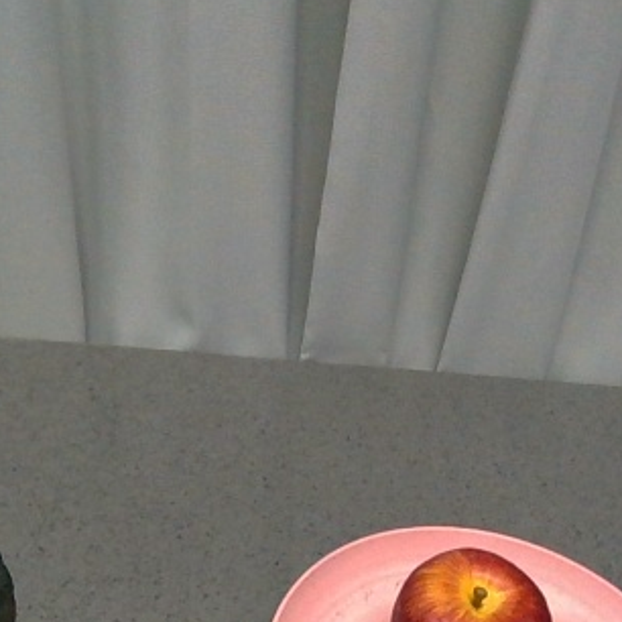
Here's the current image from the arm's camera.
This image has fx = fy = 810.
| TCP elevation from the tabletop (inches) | 10.9 |
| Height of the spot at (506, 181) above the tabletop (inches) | 7.1 |
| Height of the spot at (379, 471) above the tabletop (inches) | 0.0 |
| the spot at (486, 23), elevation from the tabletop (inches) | 11.4 |
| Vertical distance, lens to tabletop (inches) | 13.7 |
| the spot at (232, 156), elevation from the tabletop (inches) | 7.2 |
